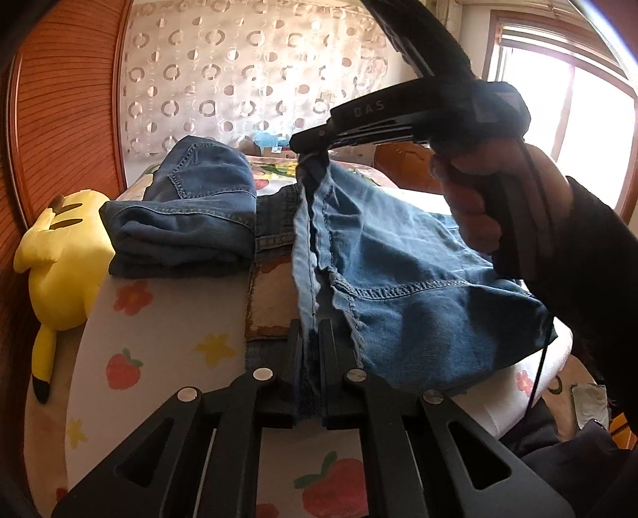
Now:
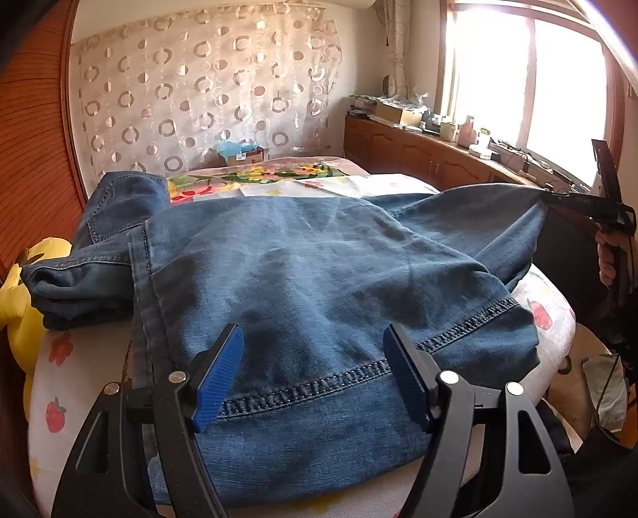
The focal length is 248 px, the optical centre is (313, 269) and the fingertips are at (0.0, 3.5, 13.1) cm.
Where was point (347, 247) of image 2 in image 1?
[422, 244]
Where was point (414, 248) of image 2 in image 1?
[465, 259]
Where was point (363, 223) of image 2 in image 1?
[429, 230]
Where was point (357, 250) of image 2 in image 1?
[429, 249]
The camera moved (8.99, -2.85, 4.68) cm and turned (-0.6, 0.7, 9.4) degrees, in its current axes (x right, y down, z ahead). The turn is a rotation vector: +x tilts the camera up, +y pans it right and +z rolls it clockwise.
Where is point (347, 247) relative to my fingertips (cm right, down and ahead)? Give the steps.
In image 1: (422, 244)
Lens distortion: too large to triangulate
Depth ~ 21.5 cm
Right of the camera = (x - centre x) * depth / focal length = (347 - 313) * 21.5 / 248 = 2.9 cm
Down from the camera = (y - centre y) * depth / focal length = (247 - 269) * 21.5 / 248 = -1.9 cm
From the fingertips = (right, down, depth) - fingertips = (2.9, -1.9, 21.5) - (0.0, 3.5, 13.1) = (2.9, -5.4, 8.4) cm
Between the fingers? no
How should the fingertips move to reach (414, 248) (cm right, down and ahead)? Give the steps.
In image 1: (465, 259)
Lens distortion: too large to triangulate
Depth ~ 22.0 cm
Right of the camera ~ 9.6 cm
Down from the camera ~ -2.0 cm
From the fingertips = (right, down, depth) - fingertips = (9.6, -2.0, 22.0) - (0.0, 3.5, 13.1) = (9.6, -5.5, 8.9) cm
Between the fingers? no
